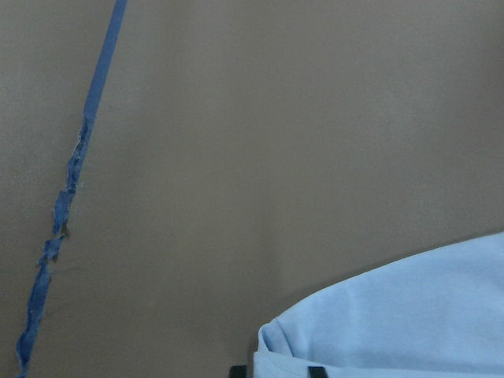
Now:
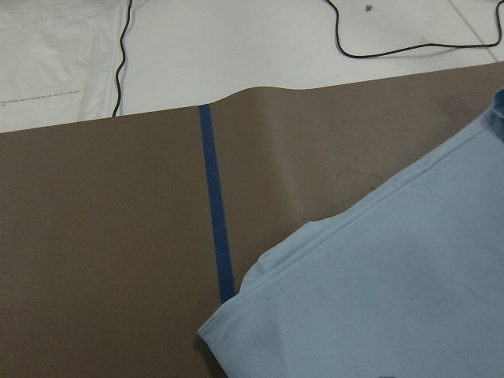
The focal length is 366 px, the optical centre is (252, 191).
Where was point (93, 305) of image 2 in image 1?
out of view
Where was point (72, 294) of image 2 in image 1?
out of view
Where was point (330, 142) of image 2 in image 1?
out of view
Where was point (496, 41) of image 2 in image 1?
out of view
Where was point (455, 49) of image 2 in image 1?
out of view
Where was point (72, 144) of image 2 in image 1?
out of view
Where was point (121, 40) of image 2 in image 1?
out of view
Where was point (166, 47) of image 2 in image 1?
out of view
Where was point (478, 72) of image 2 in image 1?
out of view
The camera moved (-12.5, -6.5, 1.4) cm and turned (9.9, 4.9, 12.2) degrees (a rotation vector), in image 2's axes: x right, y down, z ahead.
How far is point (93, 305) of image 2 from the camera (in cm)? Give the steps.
In image 1: out of view, so can't triangulate
Estimated depth: about 24.2 cm
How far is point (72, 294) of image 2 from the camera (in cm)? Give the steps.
In image 1: out of view, so can't triangulate
Estimated depth: about 24.7 cm
